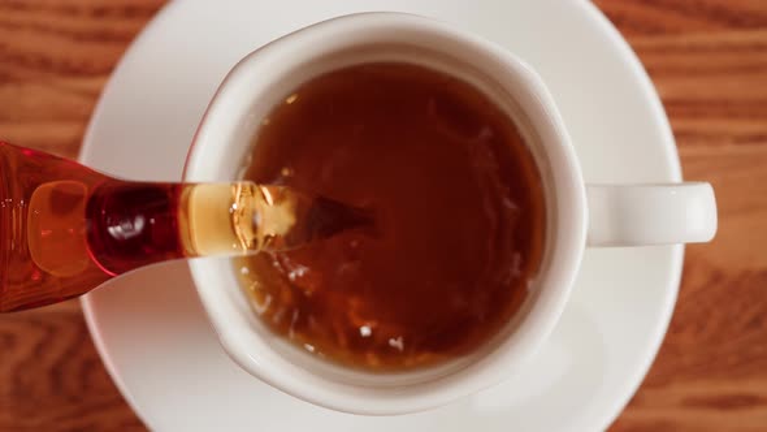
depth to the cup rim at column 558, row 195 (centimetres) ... 25.5
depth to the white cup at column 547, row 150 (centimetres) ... 25.7
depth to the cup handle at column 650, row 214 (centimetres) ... 24.8
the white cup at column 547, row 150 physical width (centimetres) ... 8.3
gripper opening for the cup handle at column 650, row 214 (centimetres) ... 1.2
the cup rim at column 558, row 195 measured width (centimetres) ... 8.5
